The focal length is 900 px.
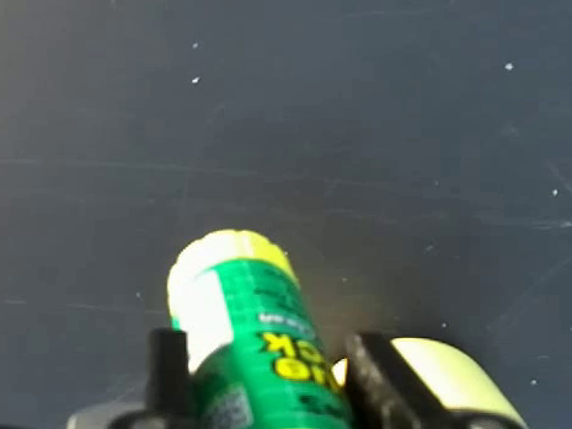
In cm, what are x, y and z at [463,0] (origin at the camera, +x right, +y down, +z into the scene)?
(6.4, -8.0, 36.9)

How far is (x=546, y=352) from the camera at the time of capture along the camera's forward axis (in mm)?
443

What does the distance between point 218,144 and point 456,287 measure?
128mm

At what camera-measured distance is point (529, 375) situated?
0.446 m

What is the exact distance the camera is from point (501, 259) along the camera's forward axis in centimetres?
41.8

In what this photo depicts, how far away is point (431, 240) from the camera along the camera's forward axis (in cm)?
40.8

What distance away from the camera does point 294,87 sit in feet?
1.210

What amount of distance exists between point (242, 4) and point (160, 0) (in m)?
0.031

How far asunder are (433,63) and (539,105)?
0.049 meters

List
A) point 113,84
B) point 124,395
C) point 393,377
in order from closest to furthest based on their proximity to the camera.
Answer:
point 393,377, point 113,84, point 124,395

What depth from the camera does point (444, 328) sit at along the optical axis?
16.85 inches

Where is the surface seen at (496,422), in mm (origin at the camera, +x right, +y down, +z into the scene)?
(29, 30, 133)

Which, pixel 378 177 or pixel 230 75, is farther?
pixel 378 177

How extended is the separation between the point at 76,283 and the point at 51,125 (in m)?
0.072

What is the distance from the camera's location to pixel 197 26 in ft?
1.152

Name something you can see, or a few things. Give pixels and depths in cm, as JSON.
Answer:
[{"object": "cup", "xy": [456, 379], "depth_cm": 39.9}]

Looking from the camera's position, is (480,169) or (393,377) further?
(480,169)

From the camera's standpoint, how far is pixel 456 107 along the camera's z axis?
38.6 centimetres
